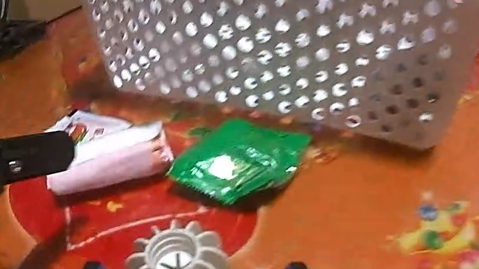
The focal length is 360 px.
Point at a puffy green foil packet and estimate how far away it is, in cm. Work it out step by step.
Pixel: (239, 159)
Endpoints: (200, 139), (289, 180)
Apparent size = sqrt((289 - 200)^2 + (180 - 139)^2) = 98 px
Real size ≈ 6.0 cm
Distance = focal length * real size / apparent size = 360 * 6.0 / 98 = 22.0 cm
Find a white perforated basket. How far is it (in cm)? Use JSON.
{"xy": [346, 30], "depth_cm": 16.8}
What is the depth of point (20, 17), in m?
0.50
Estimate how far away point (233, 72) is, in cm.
22.8
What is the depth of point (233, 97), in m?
0.24
